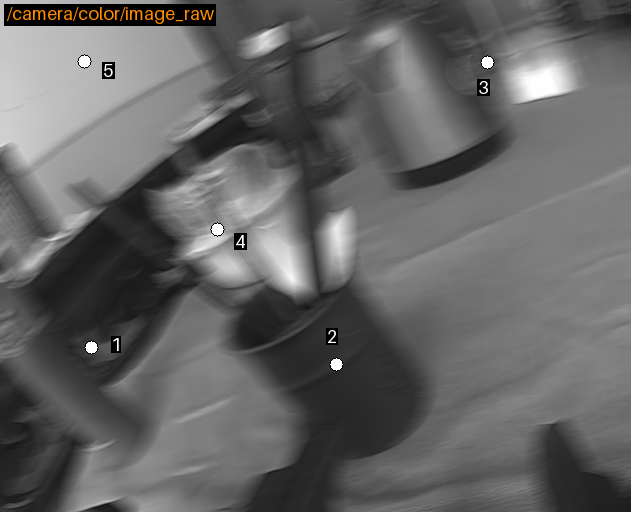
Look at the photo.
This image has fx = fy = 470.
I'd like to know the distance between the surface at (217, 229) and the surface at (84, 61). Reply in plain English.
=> The actual distance between the surface at (217, 229) and the surface at (84, 61) is close to 1.784 m.
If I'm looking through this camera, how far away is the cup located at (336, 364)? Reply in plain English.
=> The image puts the cup located at (336, 364) at a depth of 0.225 m.
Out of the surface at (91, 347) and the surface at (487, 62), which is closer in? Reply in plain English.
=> Between the surface at (91, 347) and the surface at (487, 62), the one more in the foreground is the surface at (91, 347).
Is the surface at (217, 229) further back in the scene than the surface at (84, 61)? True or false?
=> false
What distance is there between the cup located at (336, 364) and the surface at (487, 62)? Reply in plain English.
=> The cup located at (336, 364) and the surface at (487, 62) are 4.204 m apart.
